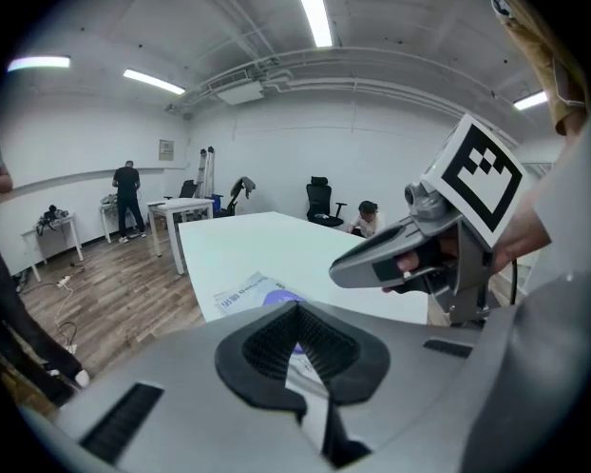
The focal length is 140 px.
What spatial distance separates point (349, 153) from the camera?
233.2 cm

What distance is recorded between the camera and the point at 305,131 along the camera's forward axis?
2.411 meters

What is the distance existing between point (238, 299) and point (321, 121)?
3.146 m

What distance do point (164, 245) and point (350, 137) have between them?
3.770m

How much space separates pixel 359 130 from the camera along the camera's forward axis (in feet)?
7.033

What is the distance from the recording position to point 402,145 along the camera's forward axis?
199.1 centimetres

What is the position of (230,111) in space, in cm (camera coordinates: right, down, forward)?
(-158.1, -301.1, 261.9)

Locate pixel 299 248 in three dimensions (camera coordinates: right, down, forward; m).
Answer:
(0.013, 0.039, 0.449)

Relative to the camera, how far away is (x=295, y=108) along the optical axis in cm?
230.8

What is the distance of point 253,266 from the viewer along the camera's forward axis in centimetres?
32.9

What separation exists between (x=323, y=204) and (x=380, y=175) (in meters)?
1.204

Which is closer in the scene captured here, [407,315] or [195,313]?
[407,315]

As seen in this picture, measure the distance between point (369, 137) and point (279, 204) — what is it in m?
2.193

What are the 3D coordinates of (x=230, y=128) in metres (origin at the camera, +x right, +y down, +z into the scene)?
(-1.557, -2.582, 2.749)

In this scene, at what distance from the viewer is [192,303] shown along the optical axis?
1.017 meters

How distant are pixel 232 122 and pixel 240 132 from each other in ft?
1.397

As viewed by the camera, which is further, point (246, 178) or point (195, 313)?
point (246, 178)

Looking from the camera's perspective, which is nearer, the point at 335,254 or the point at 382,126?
the point at 335,254

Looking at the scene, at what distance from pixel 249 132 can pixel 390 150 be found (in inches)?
114.77

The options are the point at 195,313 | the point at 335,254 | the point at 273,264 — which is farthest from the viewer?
the point at 195,313

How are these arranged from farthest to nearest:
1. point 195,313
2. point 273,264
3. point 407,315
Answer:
point 195,313 → point 273,264 → point 407,315

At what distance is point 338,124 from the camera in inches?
86.89

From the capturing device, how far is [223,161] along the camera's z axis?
3035 mm
